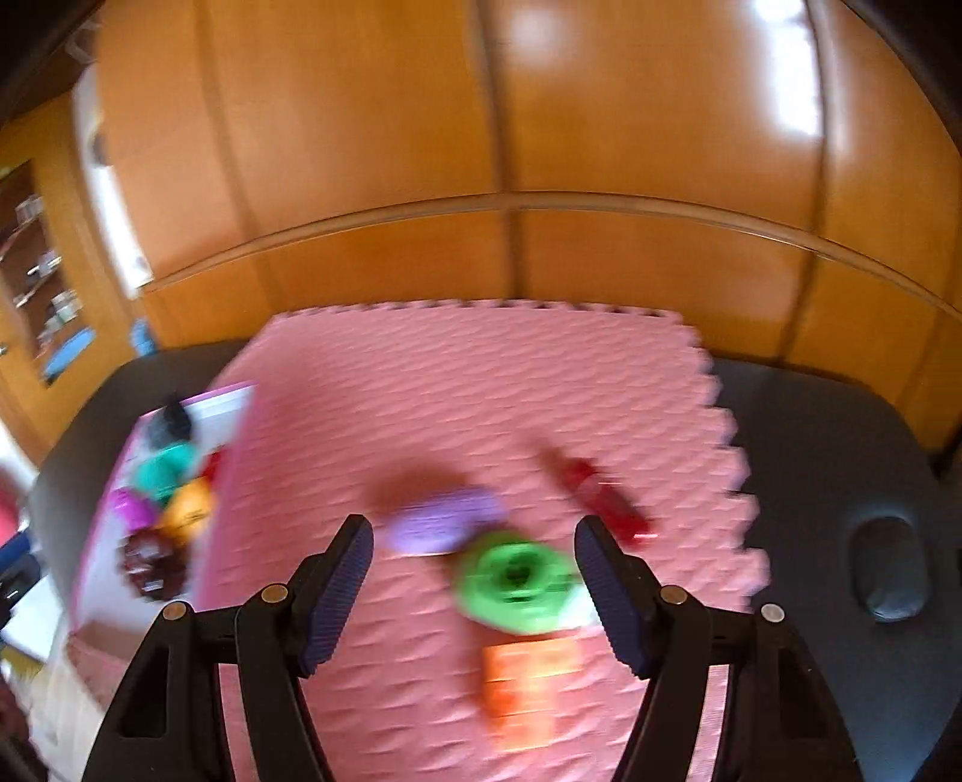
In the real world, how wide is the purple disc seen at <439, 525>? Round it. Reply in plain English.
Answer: Width-wise, the purple disc seen at <439, 525> comes in at 0.04m.
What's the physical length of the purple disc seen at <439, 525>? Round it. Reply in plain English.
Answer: The longest visible dimension of the purple disc seen at <439, 525> is 0.07m.
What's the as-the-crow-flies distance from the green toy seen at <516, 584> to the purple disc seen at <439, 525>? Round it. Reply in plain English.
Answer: In the real scene, the green toy seen at <516, 584> and the purple disc seen at <439, 525> are separated by 0.06m, point to point.
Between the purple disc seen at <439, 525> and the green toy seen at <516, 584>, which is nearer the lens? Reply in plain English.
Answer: Between the purple disc seen at <439, 525> and the green toy seen at <516, 584>, the nearer to the camera turns out to be the green toy.
